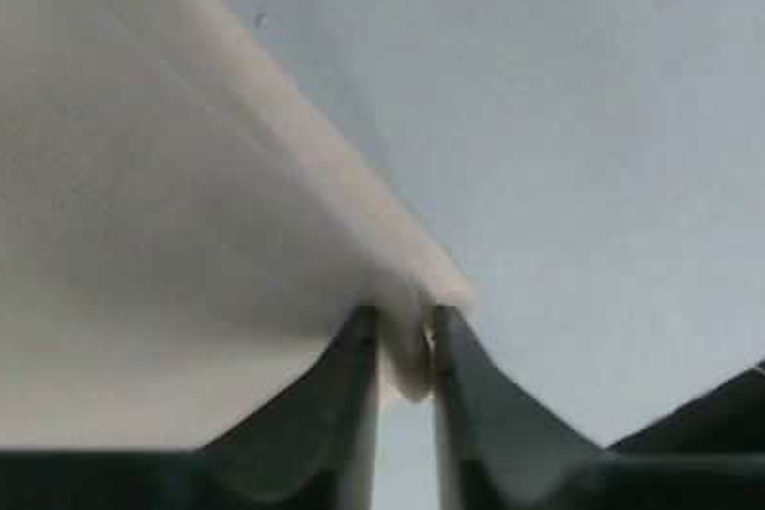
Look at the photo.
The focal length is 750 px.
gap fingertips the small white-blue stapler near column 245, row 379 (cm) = small white-blue stapler not visible
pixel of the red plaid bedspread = can't see any red plaid bedspread
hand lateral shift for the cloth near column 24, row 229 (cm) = left 6.7
